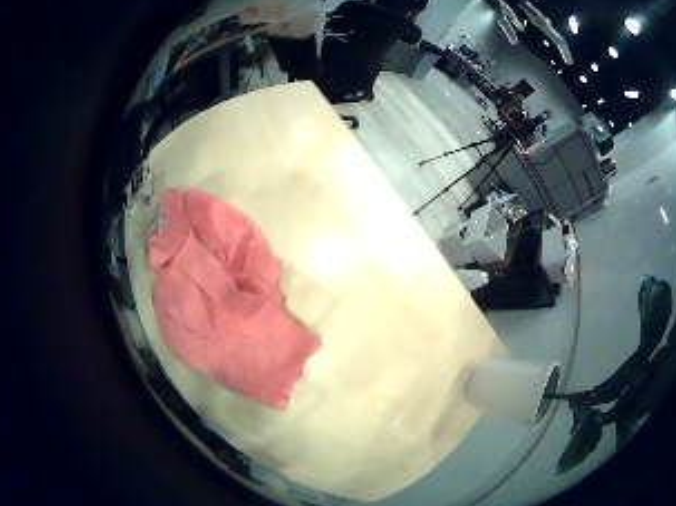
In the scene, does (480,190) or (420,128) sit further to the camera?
(420,128)

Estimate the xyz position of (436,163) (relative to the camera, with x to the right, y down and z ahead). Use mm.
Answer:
(1021, -984, 1436)

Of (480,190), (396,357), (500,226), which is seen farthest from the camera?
(480,190)

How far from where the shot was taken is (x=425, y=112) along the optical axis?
1635 mm

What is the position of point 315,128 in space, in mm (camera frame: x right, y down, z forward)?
(-85, -322, 388)

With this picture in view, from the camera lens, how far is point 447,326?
1.096ft

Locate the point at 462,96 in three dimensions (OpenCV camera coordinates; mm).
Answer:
(2764, -3969, 2204)

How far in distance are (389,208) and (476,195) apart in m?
1.76

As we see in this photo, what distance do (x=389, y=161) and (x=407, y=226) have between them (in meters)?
1.26

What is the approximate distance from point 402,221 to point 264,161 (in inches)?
13.87

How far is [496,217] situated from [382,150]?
1.23 metres

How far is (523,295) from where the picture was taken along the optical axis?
0.69 metres

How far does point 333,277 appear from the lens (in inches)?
12.93

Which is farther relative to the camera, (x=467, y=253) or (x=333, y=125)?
(x=467, y=253)

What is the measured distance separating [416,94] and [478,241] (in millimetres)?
2624

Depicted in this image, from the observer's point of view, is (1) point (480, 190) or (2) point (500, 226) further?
(1) point (480, 190)

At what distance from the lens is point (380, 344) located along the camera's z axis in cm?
31.3

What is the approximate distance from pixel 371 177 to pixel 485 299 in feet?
4.69

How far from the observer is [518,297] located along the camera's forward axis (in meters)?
0.72

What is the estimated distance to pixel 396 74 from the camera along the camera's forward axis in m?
1.78

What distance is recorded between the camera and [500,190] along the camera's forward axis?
3.511ft

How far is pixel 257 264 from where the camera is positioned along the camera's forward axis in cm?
29.9

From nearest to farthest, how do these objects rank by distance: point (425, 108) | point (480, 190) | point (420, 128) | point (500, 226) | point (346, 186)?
point (346, 186) → point (500, 226) → point (480, 190) → point (420, 128) → point (425, 108)
